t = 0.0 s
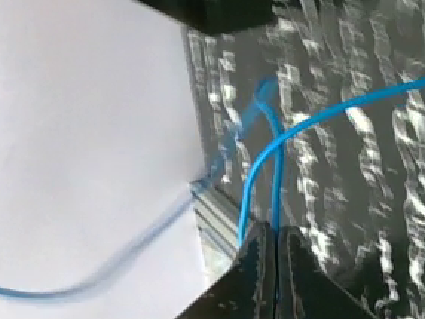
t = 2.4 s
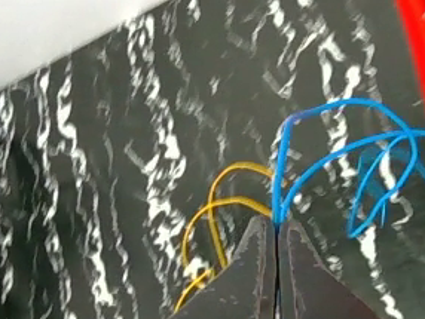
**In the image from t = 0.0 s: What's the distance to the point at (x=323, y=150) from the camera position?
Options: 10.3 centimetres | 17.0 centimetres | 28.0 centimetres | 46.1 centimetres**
46.1 centimetres

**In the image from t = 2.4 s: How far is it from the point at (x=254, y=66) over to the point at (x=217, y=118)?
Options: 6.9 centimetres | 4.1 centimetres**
6.9 centimetres

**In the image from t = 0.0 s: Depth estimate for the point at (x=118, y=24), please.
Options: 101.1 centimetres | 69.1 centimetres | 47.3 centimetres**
69.1 centimetres

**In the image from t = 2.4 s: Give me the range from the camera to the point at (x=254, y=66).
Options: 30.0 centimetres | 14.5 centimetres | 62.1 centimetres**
62.1 centimetres

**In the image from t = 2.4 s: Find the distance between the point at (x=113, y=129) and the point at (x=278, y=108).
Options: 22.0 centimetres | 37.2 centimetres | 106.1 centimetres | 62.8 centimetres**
22.0 centimetres

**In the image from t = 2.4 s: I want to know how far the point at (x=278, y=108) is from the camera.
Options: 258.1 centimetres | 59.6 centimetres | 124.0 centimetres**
59.6 centimetres

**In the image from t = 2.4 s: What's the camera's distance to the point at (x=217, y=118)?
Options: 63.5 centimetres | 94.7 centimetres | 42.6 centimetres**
63.5 centimetres

